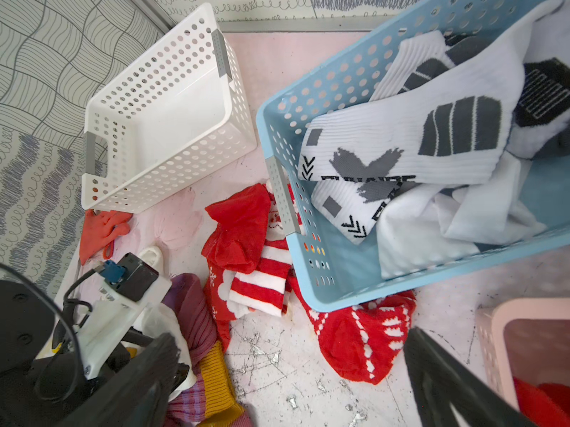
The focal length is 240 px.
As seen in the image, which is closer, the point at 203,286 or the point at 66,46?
the point at 203,286

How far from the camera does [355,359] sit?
0.761 feet

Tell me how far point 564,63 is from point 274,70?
31.9cm

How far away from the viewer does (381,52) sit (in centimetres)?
24.0

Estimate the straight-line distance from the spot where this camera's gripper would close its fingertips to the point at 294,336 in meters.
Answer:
0.204

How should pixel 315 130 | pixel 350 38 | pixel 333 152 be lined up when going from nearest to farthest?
pixel 333 152 → pixel 315 130 → pixel 350 38

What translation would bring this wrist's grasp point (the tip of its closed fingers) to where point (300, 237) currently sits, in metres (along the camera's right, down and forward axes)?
(0.013, -0.029, 0.119)

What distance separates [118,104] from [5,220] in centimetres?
28.8

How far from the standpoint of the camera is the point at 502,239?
181 mm

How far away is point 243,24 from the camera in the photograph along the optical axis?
0.449 meters

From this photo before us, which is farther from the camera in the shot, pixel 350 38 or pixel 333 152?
pixel 350 38

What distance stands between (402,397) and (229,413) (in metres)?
0.193

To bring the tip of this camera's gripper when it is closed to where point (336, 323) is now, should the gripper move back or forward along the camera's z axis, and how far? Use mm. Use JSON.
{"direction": "forward", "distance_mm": 151}

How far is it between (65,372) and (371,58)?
1.250 ft

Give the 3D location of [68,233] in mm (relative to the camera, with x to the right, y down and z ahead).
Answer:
(-480, 41, 537)

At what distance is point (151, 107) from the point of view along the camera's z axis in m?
0.471

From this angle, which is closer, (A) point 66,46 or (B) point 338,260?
(B) point 338,260

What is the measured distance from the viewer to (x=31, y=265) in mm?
500

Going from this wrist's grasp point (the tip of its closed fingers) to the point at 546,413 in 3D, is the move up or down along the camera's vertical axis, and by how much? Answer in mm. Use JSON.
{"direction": "down", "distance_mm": 55}

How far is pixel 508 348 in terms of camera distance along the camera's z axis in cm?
19.9

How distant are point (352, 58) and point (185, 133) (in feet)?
1.030

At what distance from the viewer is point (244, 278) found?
0.288 metres

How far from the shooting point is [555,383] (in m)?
0.183

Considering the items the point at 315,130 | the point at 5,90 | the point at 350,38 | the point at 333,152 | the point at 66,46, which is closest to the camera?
the point at 333,152

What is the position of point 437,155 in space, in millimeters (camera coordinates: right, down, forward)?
(123, -44, 191)

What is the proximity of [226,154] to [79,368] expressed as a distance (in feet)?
0.852

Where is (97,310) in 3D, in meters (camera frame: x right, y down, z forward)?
(-0.163, 0.079, 0.212)
